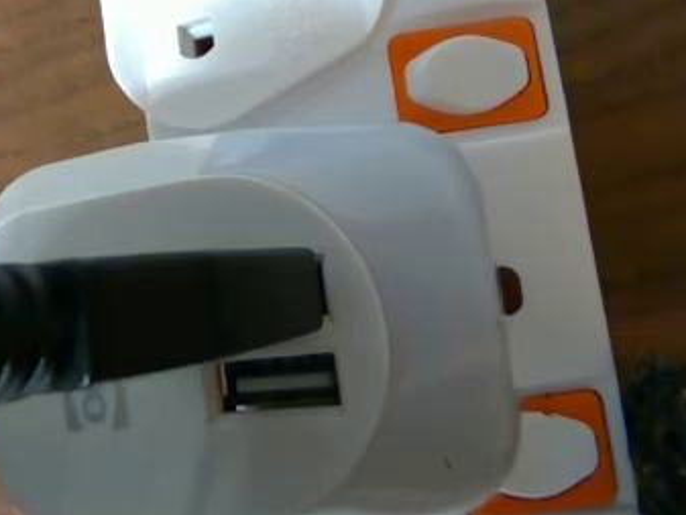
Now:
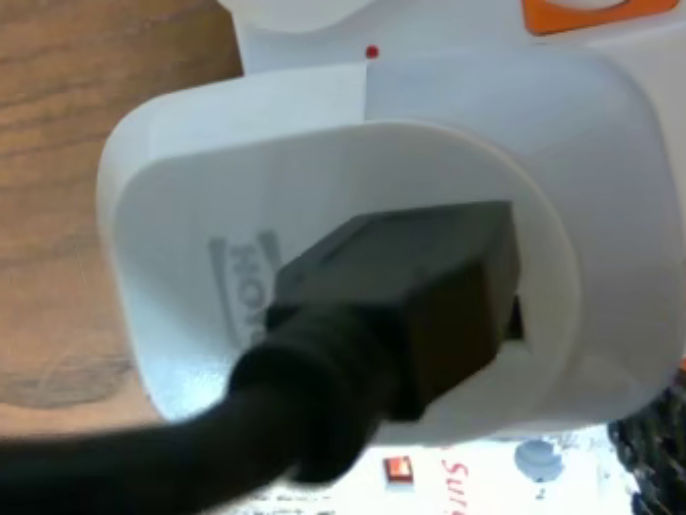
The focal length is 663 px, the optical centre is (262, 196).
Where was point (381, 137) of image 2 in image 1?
[210, 192]
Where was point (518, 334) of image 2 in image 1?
[337, 399]
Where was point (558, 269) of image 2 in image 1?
[367, 324]
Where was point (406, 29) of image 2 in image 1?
[294, 128]
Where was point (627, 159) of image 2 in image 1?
[438, 220]
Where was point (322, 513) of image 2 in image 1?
out of view
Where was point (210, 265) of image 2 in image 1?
hidden
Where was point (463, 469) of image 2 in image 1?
out of view
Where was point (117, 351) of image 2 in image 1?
hidden
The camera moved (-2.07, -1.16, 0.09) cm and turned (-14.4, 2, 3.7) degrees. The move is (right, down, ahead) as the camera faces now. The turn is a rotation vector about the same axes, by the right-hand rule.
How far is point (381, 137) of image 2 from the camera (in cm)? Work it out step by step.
Same point in image 1: (210, 192)
Lens distortion: small
Without the rotation = (210, 192) rotated by (14.4, -2, -3.7) degrees = (179, 26)
Shift in x = 179 − 381 = -202 px
Pixels from centre = 179 − 262 = -83 px
Depth = (focal length × move right − pixels from centre × move ahead) / shift = (663 × (-2.07) − (-83) × 0.09) / (-202) = (-1372.41 − (-7.47)) / (-202) = -1364.94 / (-202) = 6.8 cm
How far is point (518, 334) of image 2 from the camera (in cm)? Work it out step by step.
Same point in image 1: (337, 399)
Lens distortion: small
Without the rotation = (337, 399) rotated by (14.4, -2, -3.7) degrees = (318, 222)
Shift in x = 318 − 518 = -200 px
Pixels from centre = 318 − 262 = 56 px
Depth = (focal length × move right − pixels from centre × move ahead) / shift = (663 × (-2.07) − 56 × 0.09) / (-200) = (-1372.41 − 5.04) / (-200) = -1377.45 / (-200) = 6.9 cm
